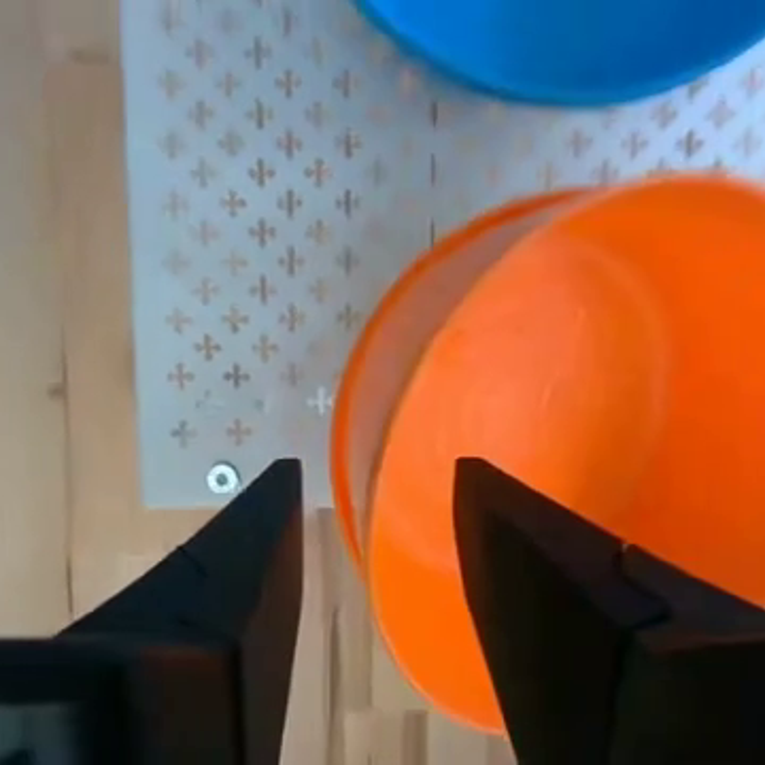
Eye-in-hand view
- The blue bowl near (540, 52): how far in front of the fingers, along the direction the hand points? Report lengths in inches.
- 3.8 in
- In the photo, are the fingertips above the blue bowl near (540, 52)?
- no
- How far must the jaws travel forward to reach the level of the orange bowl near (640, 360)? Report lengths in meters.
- 0.069 m
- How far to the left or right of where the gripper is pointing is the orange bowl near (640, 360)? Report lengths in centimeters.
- 6.8 cm right
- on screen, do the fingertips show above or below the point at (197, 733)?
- above
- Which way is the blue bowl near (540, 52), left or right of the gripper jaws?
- right
